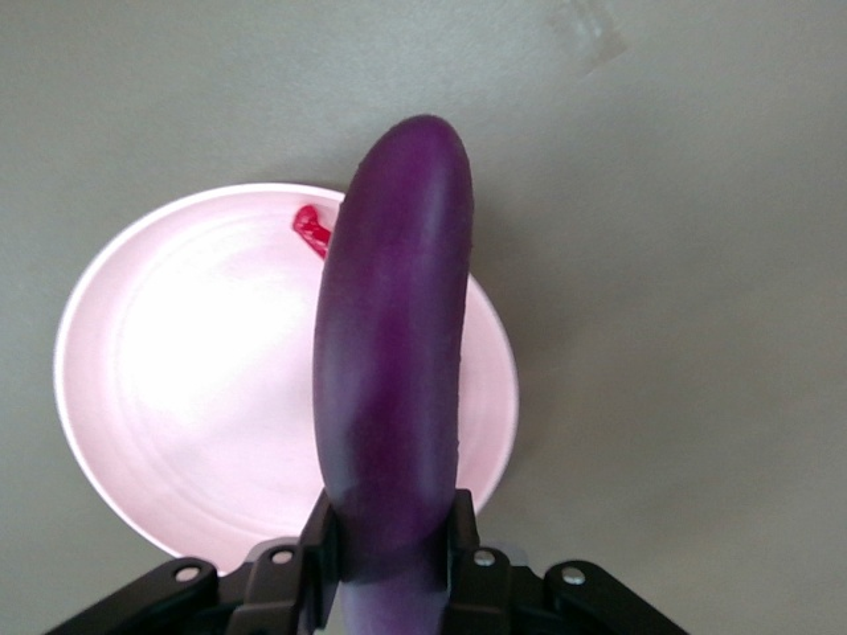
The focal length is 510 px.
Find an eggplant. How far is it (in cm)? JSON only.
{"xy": [389, 320], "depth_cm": 11.7}
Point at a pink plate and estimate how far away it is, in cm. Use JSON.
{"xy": [183, 344], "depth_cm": 22.8}
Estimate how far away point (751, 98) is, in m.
0.211
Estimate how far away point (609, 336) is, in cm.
24.4
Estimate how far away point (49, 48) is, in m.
0.195
